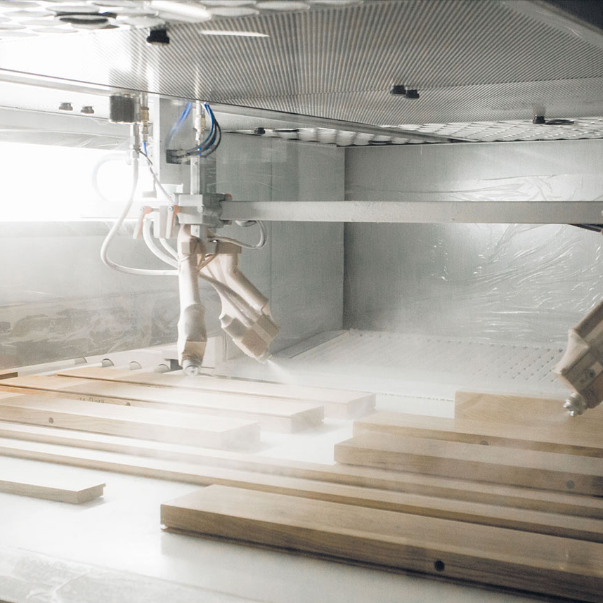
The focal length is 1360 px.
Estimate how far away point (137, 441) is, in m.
2.50
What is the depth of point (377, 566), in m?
1.93
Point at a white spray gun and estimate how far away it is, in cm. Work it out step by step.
Location: (231, 294)
Endpoints: (191, 227), (257, 360)
Span in the image = sqrt((257 - 191)^2 + (360 - 227)^2) = 148 px
Real span ≈ 24.5 cm
Distance from the camera = focal length * real span / span in the image = 1360 * 24.5 / 148 = 225.1 cm
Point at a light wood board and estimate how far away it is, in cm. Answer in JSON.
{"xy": [92, 415], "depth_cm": 257.8}
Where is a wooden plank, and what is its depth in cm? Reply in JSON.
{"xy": [360, 479], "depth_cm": 223.0}
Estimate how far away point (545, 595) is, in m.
1.84
